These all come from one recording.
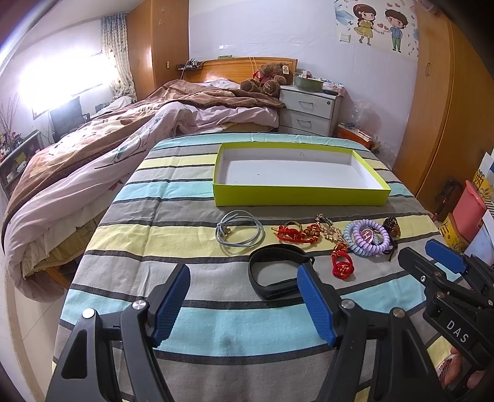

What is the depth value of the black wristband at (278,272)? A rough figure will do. 183 mm
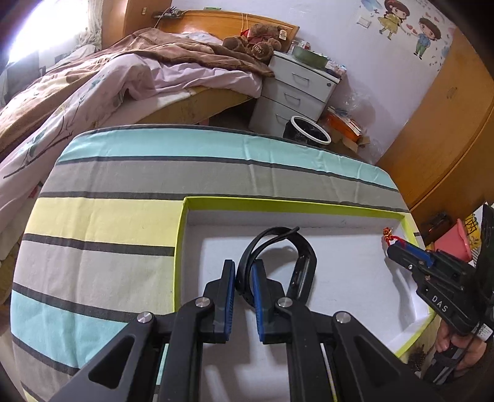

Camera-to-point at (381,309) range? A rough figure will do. 144 mm
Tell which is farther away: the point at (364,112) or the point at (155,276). The point at (364,112)
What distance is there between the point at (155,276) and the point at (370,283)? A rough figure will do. 203 mm
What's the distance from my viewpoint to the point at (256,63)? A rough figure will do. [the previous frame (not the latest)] 1376 mm
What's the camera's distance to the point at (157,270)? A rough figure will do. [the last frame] 123 mm
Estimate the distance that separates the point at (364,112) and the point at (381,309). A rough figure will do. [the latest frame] 1486 mm
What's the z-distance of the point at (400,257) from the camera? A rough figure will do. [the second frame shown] 155 mm
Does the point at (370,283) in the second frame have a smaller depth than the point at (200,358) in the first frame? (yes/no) No
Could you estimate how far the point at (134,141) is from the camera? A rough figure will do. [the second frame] 183 mm
